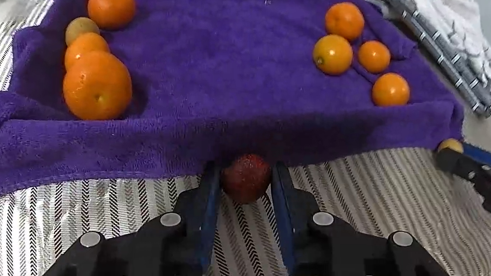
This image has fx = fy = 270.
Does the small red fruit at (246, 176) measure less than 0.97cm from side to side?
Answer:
no
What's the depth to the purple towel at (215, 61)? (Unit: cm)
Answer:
Roughly 19.5cm from the viewpoint.
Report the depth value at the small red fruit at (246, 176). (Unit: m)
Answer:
Estimated at 0.112m.
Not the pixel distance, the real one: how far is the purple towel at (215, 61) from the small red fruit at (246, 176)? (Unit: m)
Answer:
Approximately 0.107m.
